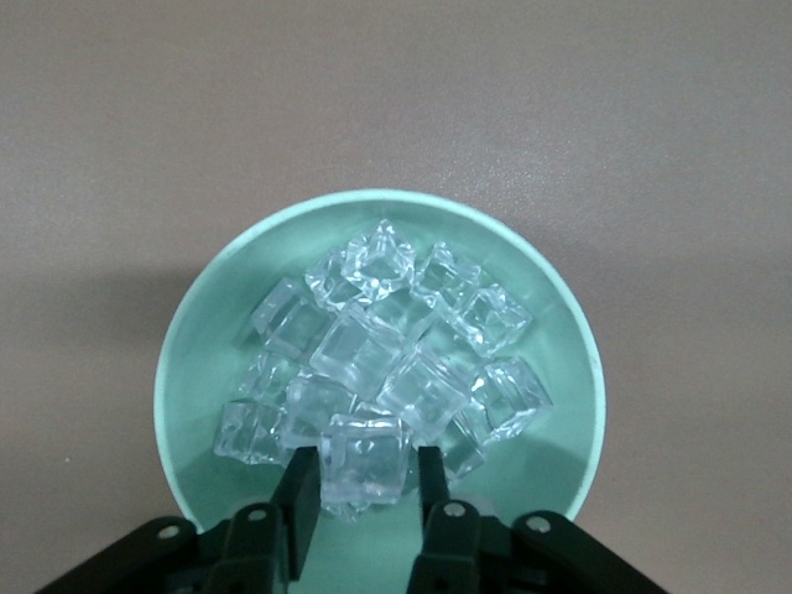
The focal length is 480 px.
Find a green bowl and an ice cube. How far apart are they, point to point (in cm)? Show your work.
Green bowl: pixel (542, 469), depth ≈ 15.6 cm
Ice cube: pixel (493, 321), depth ≈ 16.1 cm
Offset in the image plane ≈ 5.1 cm
Depth offset = 16.1 − 15.6 = 0.5 cm
Straight-line distance = √(offset in the image plane² + depth offset²) = √(5.1² + 0.5²) = 5.1 cm
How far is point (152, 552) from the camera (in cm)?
10.1
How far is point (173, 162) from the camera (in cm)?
18.4
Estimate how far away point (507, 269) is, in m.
0.151
